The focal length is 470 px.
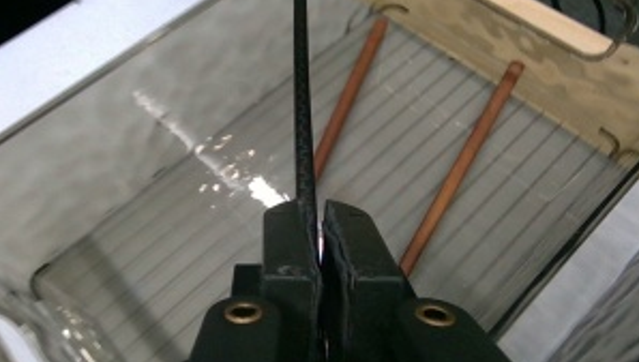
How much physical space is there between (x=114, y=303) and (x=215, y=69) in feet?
0.377

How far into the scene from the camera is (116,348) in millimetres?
187

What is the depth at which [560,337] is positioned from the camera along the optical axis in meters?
0.195

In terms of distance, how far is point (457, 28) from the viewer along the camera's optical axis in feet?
0.880

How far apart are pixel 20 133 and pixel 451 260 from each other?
0.180 meters

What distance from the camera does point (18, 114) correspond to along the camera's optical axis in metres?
0.247

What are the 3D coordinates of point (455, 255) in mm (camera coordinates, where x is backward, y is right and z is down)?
(-212, 59, 33)

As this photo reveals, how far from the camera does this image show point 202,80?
21.0 centimetres

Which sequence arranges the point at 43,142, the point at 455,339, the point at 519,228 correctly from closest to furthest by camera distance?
the point at 455,339, the point at 43,142, the point at 519,228

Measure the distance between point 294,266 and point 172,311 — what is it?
5.49 inches

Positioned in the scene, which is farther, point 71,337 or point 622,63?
point 622,63

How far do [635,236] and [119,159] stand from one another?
229 mm

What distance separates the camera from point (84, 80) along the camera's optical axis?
163 millimetres

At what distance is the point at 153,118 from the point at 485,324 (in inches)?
6.51

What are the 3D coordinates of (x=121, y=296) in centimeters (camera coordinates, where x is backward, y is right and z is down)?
(-19.8, -8.9, 5.2)

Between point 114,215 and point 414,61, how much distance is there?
7.06 inches

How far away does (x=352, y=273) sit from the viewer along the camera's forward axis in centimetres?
7.5

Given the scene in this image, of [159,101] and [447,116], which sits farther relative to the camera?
[447,116]

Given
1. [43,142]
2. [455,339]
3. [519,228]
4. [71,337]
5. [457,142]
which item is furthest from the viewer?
[457,142]

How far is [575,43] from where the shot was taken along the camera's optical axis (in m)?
0.231

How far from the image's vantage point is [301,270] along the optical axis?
0.075 m

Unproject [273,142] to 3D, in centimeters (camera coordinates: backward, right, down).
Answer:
(-23.8, -2.4, -2.0)

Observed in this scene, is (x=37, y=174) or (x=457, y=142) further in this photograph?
(x=457, y=142)
